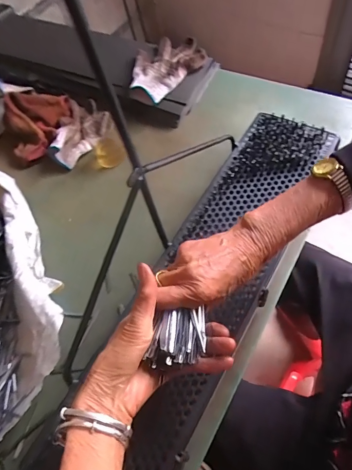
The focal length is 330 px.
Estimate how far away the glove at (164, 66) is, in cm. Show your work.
Opposite edges: (131, 89), (193, 38)
Real size ≈ 17.6 cm
Apparent size = sqrt((193 - 131)^2 + (89 - 38)^2) = 80 px
Distance = focal length * real size / apparent size = 330 * 17.6 / 80 = 72.6 cm
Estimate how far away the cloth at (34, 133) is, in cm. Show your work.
Opposite edges: (31, 92), (31, 164)
Real size ≈ 15.2 cm
Apparent size = 164 - 92 = 72 px
Distance = focal length * real size / apparent size = 330 * 15.2 / 72 = 69.7 cm
